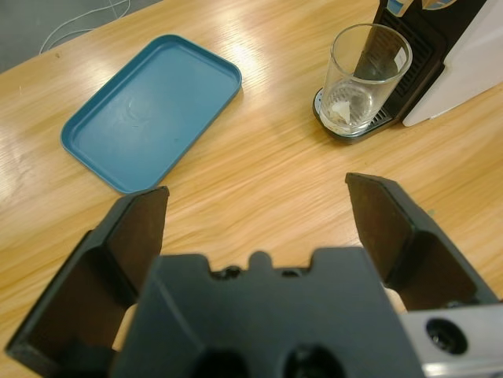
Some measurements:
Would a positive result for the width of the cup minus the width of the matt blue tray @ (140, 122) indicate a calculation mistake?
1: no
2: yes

2: yes

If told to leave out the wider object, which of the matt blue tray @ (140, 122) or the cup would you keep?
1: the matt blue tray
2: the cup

2: the cup

